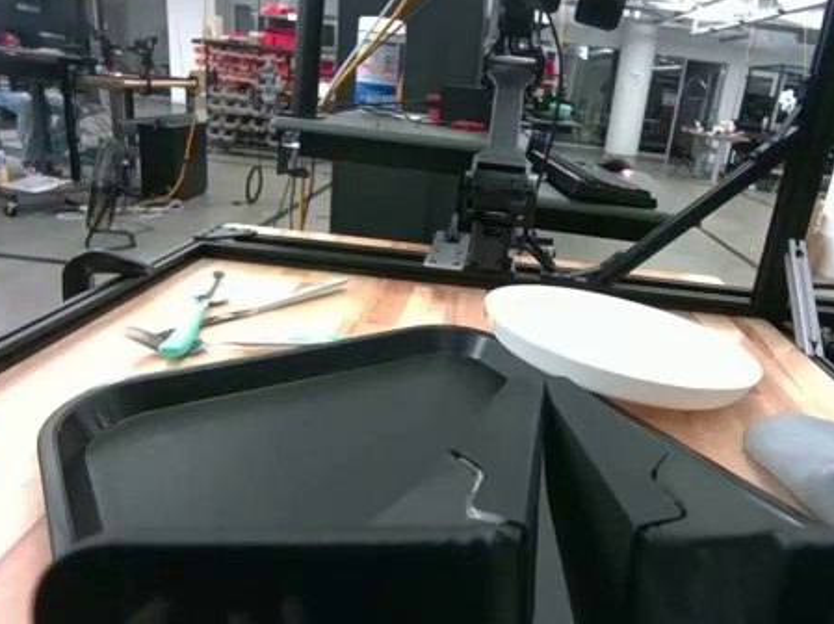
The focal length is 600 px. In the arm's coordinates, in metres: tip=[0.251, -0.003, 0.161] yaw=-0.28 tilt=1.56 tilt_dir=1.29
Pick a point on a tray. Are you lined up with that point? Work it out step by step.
Tray: pixel (259, 457)
Spot straight below the gripper: below the image
Gap right in the image ≈ -0.141 m
Gap up in the image ≈ 0.238 m
Image right, in the arm's axes = (cos(yaw), sin(yaw)) = (cos(-0.28), sin(-0.28)) = (0.961, -0.276)
Image up, in the arm's axes = (-sin(yaw), cos(yaw)) = (0.276, 0.961)
Move = gap right × image right + gap up × image up = -0.141 × (0.961, -0.276) + 0.238 × (0.276, 0.961) = (-0.070, 0.268) m
Target = tip + move = (0.251, -0.003) + (-0.070, 0.268) = (0.181, 0.265) m
Distance to move = √((-0.070)² + 0.268²) = 0.277 m
Lined up (within 0.02 m)? 0.277 ≥ 0.02, so no
